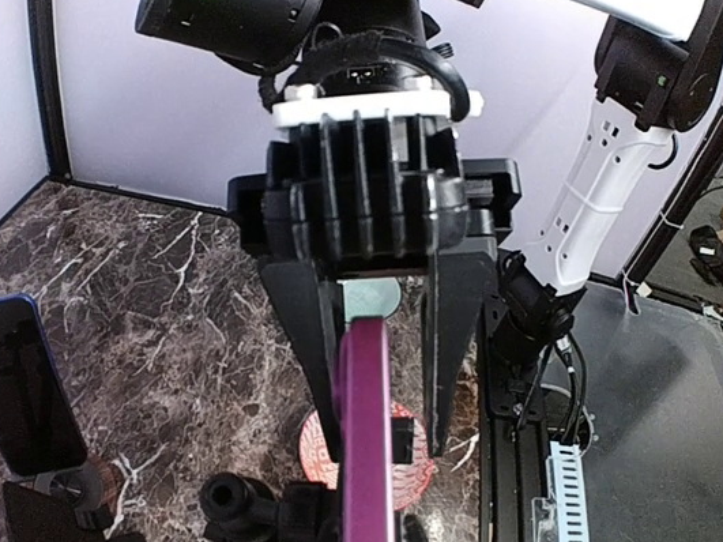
- Judge whether the edge-on phone seen at (x=365, y=436) lies more than 20 cm away from the camera.
- no
- Judge whether the spot at pixel (x=460, y=469) lies more than 30 cm away from the camera.
- yes
- Judge whether the spot at pixel (x=703, y=413) lies more than 84 cm away from the camera.
- no
- Judge whether the spot at pixel (x=75, y=497) lies more than 10 cm away from the camera.
- yes
- Judge whether the blue-edged phone seen at (x=18, y=381) lies more than 40 cm away from the camera.
- no
- Judge whether the spot at pixel (x=49, y=161) lies more than 30 cm away from the camera.
- yes
- Quick one: depth of the spot at pixel (x=666, y=475)? Answer in cm. Roughly is fine.
- 46 cm
- Checking: how far is the spot at pixel (x=659, y=523) from my camera right now? Answer in cm. Roughly is fine.
- 41 cm
